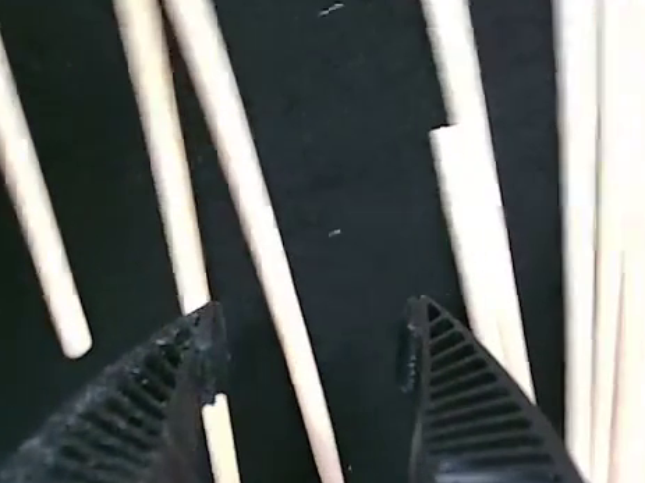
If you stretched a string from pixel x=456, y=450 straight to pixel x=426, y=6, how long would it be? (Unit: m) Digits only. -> 0.096
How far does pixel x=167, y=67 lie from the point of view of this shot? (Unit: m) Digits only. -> 0.133
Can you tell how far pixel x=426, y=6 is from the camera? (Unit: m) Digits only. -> 0.142
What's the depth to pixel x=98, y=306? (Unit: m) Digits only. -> 0.137
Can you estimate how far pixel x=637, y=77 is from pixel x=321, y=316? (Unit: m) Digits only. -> 0.091
